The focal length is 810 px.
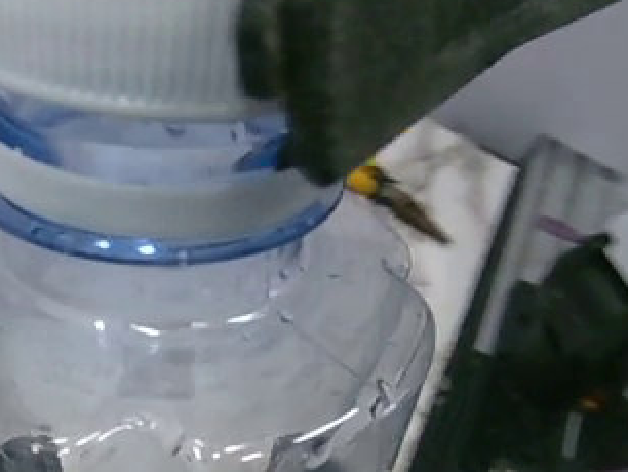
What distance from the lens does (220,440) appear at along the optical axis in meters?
0.059

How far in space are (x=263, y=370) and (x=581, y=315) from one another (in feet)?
1.615

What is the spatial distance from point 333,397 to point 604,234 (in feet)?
1.596

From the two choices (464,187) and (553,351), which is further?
(464,187)

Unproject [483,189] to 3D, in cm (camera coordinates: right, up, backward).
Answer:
(15.0, 3.9, -76.4)

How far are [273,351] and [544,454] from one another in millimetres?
564

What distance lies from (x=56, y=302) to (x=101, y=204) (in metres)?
0.010

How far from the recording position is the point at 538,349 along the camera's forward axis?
57.8cm

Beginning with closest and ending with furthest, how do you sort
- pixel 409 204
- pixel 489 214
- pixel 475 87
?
1. pixel 409 204
2. pixel 489 214
3. pixel 475 87

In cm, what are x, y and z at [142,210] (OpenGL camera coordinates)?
(-1.2, 0.2, -5.8)

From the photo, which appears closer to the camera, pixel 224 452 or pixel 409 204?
pixel 224 452

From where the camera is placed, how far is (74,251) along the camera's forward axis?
0.198ft

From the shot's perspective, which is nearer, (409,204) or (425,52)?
(425,52)

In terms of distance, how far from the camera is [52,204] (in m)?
0.059

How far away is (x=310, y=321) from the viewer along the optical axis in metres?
0.068

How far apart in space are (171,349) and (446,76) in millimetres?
29

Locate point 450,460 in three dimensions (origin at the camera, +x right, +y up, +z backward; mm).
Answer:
(93, -154, -554)

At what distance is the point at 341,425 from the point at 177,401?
0.53 inches

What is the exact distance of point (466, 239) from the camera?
712 mm

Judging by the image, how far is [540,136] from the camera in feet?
2.767

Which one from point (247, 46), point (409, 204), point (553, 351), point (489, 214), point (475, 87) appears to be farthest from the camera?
point (475, 87)

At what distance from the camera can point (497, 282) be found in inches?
27.16

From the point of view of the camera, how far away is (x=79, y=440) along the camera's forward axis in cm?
5.7
